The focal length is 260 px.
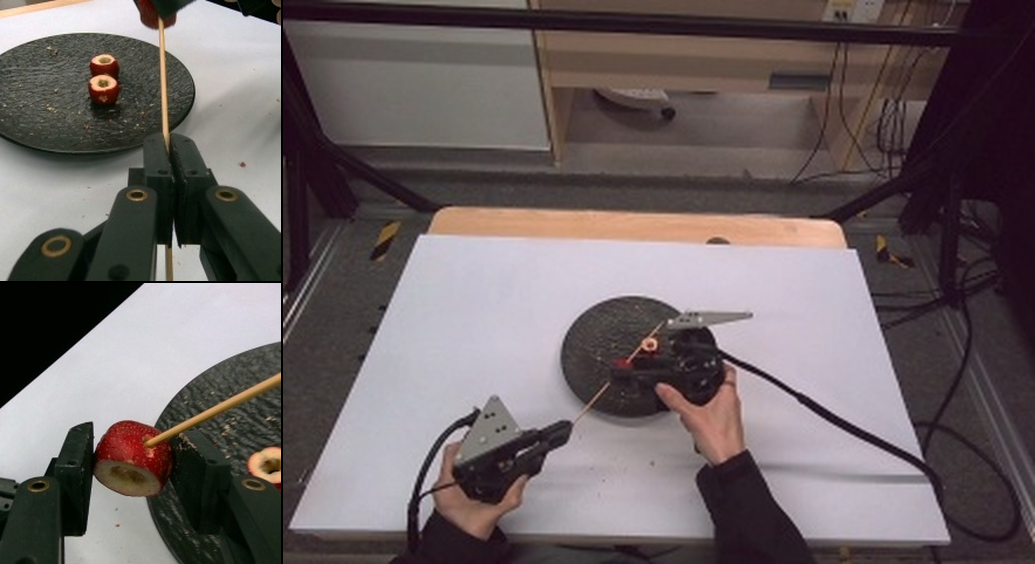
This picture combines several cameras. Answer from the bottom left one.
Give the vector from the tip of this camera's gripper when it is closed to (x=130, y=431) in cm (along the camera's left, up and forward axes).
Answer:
(0.1, 0.4, -2.6)

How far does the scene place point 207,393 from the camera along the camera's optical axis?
0.775 ft

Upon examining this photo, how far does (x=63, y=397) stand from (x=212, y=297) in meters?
0.257

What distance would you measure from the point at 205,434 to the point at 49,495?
0.176 metres

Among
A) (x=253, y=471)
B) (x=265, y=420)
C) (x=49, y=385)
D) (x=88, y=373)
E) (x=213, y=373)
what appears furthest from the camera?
(x=49, y=385)

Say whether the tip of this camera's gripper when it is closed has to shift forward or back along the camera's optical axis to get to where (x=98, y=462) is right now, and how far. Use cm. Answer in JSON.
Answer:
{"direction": "back", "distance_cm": 2.7}

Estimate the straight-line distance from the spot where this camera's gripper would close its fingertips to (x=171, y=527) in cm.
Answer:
9.2

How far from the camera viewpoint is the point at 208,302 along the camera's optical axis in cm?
36.4

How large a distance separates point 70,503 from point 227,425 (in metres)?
0.174

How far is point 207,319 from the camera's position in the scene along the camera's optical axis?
1.111 feet

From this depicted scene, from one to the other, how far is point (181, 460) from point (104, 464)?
0.025 metres

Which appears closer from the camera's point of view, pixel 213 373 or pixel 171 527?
pixel 171 527

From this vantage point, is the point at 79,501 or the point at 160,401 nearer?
the point at 79,501

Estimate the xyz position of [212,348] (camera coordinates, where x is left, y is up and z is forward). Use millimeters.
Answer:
(-81, 87, 300)

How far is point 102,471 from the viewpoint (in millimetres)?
87

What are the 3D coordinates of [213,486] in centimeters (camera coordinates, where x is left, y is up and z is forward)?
(-2.0, -1.7, 7.1)

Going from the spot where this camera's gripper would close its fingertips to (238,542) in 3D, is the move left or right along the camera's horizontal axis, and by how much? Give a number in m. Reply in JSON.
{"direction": "right", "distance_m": 0.026}

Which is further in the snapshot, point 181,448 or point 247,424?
point 247,424

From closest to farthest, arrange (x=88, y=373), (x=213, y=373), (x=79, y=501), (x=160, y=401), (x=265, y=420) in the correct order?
1. (x=79, y=501)
2. (x=265, y=420)
3. (x=213, y=373)
4. (x=160, y=401)
5. (x=88, y=373)

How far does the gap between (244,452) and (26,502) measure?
175 mm

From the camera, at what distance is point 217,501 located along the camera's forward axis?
0.237 ft

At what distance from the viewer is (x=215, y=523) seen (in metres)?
0.074

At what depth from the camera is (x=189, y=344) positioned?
323 millimetres

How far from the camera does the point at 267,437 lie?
0.198m

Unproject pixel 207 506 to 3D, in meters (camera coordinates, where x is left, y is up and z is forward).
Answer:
(-0.018, -0.023, 0.073)

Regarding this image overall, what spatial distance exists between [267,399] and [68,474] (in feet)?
0.632

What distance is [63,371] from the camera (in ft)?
1.421
